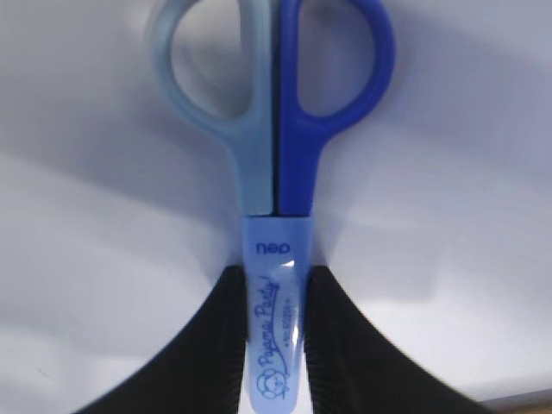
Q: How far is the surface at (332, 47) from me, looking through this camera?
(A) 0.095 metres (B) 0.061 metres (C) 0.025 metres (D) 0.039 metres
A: (A)
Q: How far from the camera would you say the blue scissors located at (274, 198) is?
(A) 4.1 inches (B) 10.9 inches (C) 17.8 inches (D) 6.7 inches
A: (A)
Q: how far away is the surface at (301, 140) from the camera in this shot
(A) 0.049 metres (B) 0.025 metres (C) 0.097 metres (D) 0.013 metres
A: (C)
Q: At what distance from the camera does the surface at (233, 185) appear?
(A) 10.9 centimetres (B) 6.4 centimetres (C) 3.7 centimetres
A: (A)
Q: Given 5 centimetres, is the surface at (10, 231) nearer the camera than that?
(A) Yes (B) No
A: (B)
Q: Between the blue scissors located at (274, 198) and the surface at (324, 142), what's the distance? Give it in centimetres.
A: 1.9 centimetres
